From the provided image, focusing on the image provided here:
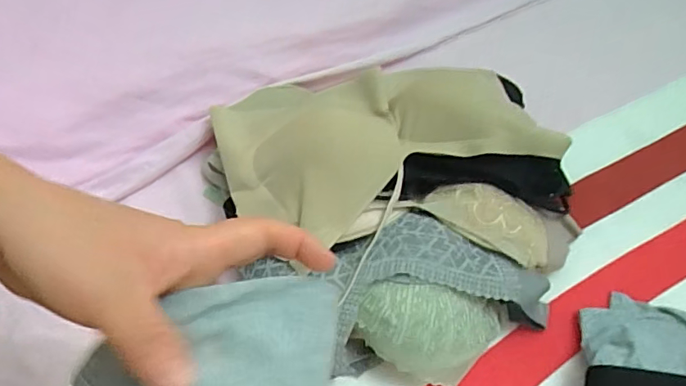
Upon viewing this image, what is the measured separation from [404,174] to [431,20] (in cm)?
35.3

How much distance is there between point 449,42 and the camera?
70.7 centimetres

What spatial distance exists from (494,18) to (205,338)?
0.679 meters

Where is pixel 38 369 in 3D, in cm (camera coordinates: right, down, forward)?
(-26.7, 15.5, 43.3)

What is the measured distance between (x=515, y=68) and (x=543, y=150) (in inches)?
12.34

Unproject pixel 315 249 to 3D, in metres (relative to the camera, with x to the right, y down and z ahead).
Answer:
(-0.014, 0.028, 0.247)

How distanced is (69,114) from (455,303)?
47.3 centimetres

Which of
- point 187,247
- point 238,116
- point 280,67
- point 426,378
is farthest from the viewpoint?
point 280,67

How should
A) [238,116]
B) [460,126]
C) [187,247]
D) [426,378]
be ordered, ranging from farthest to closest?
[238,116]
[460,126]
[426,378]
[187,247]

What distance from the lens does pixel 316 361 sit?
23.5cm

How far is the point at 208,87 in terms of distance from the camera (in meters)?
0.590

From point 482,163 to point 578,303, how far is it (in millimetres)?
166

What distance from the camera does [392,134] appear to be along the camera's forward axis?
0.479 m

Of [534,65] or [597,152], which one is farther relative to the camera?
[534,65]

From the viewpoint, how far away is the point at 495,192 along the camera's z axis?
18.86 inches

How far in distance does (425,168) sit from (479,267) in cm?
10.4

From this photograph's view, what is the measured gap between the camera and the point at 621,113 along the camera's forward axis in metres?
0.612

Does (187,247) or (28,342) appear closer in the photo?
(187,247)

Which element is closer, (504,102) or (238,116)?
(504,102)

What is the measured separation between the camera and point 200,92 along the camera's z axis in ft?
1.918

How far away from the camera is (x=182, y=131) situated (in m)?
0.563

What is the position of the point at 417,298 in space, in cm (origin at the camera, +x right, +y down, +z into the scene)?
(6.1, 8.8, 40.8)

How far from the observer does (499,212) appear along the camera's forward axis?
17.98 inches
